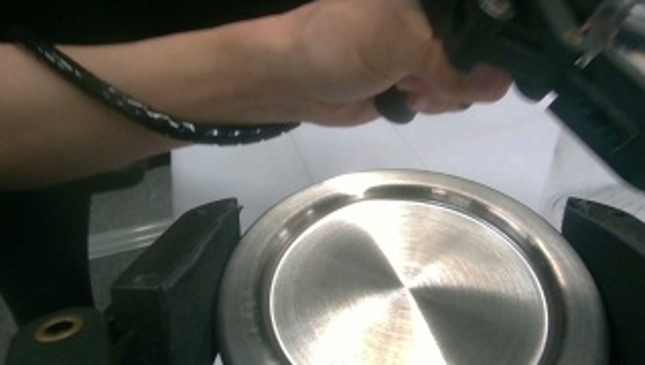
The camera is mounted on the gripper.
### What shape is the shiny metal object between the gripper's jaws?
Round, like a disc

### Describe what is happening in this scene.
A shiny metal item with a raised rim sits at the bottom of the view, between two dark gripper jaws. Behind it, a person's bare arm reaches across from the left, with the hand at a dark device in the upper right. A pale, flat surface lies beneath them.

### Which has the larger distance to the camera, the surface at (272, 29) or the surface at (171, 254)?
the surface at (272, 29)

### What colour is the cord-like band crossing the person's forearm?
It is black with some pale flecks.

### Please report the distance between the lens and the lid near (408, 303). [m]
~0.072 meters

